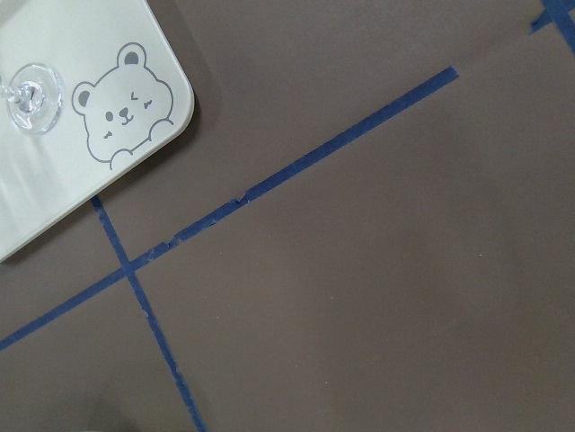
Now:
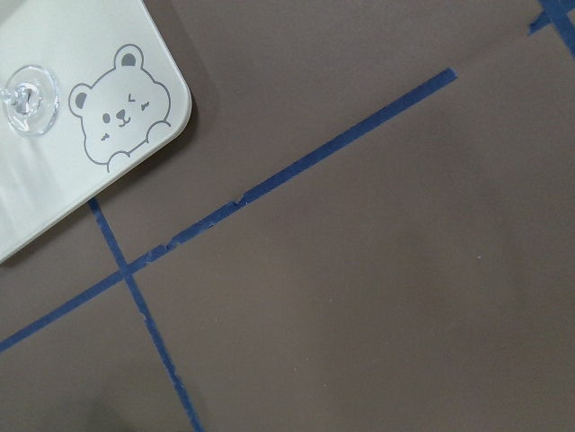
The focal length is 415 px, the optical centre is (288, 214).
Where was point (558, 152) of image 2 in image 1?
[559, 150]
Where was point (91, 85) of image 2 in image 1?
[94, 84]
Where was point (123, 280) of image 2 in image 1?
[125, 277]
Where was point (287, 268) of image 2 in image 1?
[288, 266]
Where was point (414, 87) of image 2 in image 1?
[416, 86]
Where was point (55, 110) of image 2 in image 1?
[58, 108]
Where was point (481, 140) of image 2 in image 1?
[482, 139]
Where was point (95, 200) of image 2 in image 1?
[98, 198]
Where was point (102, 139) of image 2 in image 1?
[105, 137]
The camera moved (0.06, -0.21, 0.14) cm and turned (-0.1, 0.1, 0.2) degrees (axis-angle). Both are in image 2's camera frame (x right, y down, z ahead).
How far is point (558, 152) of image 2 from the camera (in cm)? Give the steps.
Match in image 1: (559, 150)
Lens distortion: small
Corrected for the turn = (559, 150) rotated by (0.1, -0.1, -0.2) degrees = (558, 148)
Disparity in y = 148 - 152 = -4 px, too small to triangulate
Depth ≈ 27.9 cm
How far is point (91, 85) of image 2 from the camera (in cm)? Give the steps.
Match in image 1: (94, 84)
Lens distortion: small
Corrected for the turn = (94, 84) rotated by (0.1, -0.1, -0.2) degrees = (93, 84)
Disparity in x = 93 - 91 = 2 px, too small to triangulate
Depth ≈ 39.0 cm
